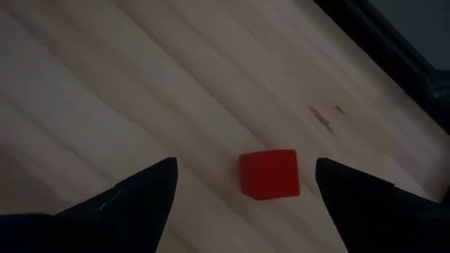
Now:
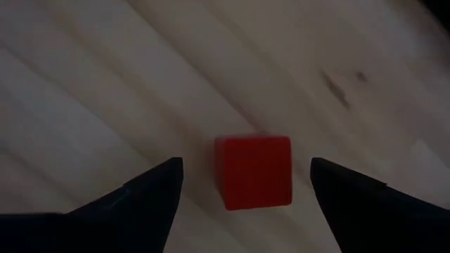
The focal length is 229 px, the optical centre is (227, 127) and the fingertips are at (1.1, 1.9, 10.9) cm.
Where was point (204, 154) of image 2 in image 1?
[231, 166]
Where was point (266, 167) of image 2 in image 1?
[282, 169]
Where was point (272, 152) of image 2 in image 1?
[283, 161]
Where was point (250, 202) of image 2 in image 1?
[272, 193]
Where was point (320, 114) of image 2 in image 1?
[312, 136]
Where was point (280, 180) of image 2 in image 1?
[291, 178]
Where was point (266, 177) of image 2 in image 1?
[281, 176]
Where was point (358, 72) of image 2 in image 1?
[336, 106]
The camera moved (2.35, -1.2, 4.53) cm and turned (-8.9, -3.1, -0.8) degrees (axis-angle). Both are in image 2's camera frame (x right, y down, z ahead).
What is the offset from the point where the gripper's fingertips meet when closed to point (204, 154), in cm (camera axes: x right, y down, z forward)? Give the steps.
In image 1: (231, 166)
Lens distortion: small
Corrected for the turn = (231, 166) rotated by (8.9, 3.1, 0.8) degrees = (243, 130)
Parallax in x = 243 − 204 = 39 px
Pixels from centre = 243 − 227 = 16 px
Depth = (focal length × move right − pixels from centre × move ahead) ÷ parallax = (229 × 2.35 − 16 × 4.53) ÷ 39 = (538.15 − 72.48) ÷ 39 = 465.67 ÷ 39 = 11.9 cm
Right of the camera = (x − centre x) × depth ÷ focal length = (204 − 227) × 11.9 ÷ 229 = -1.2 cm
Down from the camera = (y − centre y) × depth ÷ focal length = (154 − 127) × 11.9 ÷ 229 = 1.4 cm
Offset = (right, down, depth) − fingertips = (-1.2, 1.4, 11.9) − (1.1, 1.9, 10.9) = (-2.3, -0.5, 1.0) cm
Between the fingers? maybe
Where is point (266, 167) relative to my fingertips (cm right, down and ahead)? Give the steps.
In image 1: (282, 169)
Lens distortion: small
Corrected for the turn = (282, 169) rotated by (8.9, 3.1, 0.8) degrees = (294, 134)
Parallax in y = 134 − 167 = -33 px
Pixels from centre = 134 − 127 = 7 px
Depth = (focal length × move down − pixels from centre × move ahead) ÷ parallax = (229 × (-1.2) − 7 × 4.53) ÷ (-33) = (-274.8 − 31.71) ÷ (-33) = -306.51 ÷ (-33) = 9.3 cm
Right of the camera = (x − centre x) × depth ÷ focal length = (266 − 227) × 9.3 ÷ 229 = 1.6 cm
Down from the camera = (y − centre y) × depth ÷ focal length = (167 − 127) × 9.3 ÷ 229 = 1.6 cm
Offset = (right, down, depth) − fingertips = (1.6, 1.6, 9.3) − (1.1, 1.9, 10.9) = (0.5, -0.3, -1.6) cm
Between the fingers? yes
